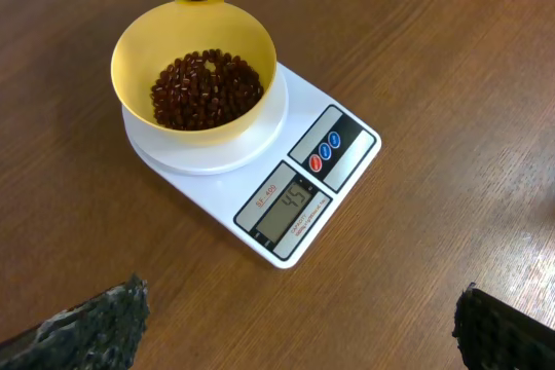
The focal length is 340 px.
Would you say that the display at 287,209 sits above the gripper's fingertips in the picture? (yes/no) yes
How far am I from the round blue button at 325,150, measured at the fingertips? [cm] 21.6 centimetres
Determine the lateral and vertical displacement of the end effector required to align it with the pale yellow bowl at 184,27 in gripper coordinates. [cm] 10.2 centimetres left, 6.9 centimetres up
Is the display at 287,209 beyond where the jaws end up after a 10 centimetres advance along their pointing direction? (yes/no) yes
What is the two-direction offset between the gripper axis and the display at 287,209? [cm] 1.6 centimetres left, 7.0 centimetres down
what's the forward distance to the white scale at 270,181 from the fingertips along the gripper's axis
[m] 0.187 metres
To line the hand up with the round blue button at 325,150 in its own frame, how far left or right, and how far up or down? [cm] 1.7 centimetres right, 3.2 centimetres down
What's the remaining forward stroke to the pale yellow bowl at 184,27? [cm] 23.6 centimetres
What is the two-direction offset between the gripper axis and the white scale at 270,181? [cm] 3.0 centimetres left, 5.0 centimetres down
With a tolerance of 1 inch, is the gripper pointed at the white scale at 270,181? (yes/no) no
